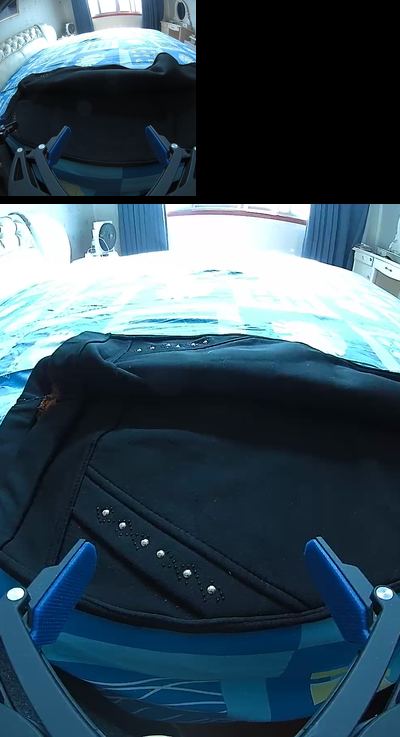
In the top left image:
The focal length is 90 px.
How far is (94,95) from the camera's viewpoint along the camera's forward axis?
19.5cm

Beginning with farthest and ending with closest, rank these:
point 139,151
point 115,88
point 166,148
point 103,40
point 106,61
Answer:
point 103,40, point 106,61, point 115,88, point 139,151, point 166,148

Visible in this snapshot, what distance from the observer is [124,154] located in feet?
0.347

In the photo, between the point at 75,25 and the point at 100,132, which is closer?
the point at 100,132

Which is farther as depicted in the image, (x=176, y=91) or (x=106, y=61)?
(x=106, y=61)

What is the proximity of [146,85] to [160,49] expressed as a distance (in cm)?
36.9

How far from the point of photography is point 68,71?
268 millimetres

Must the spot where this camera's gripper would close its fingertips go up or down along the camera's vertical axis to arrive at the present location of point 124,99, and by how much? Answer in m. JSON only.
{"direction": "up", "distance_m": 0.037}

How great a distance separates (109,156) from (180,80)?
0.202m

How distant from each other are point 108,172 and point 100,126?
0.074 meters

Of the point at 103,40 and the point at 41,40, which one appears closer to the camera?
the point at 103,40

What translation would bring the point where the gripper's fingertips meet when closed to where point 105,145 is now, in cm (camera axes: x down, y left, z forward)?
(2.8, 0.6, -0.5)

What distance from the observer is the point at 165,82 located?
14.4 centimetres

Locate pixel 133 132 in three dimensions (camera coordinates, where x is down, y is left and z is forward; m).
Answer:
(0.052, -0.053, 0.125)

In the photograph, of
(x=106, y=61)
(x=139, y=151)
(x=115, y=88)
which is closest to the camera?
(x=139, y=151)

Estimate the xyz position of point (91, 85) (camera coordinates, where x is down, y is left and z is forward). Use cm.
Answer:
(-2.6, 1.4, 19.5)

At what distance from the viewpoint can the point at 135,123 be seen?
0.134m

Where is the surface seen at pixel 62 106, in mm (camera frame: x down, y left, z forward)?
(17, 79, 195)

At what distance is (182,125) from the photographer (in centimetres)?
10.2

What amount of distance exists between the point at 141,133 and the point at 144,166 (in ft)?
0.168

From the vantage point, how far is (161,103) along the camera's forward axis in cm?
14.2

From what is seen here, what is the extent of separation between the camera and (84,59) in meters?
0.374

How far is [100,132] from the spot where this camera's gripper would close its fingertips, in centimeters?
2.1

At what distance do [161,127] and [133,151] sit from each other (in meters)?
0.060

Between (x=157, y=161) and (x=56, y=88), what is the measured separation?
259mm

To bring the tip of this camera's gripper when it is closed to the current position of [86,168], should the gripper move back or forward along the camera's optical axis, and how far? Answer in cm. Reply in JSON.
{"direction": "back", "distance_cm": 2.1}

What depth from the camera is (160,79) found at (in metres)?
0.146
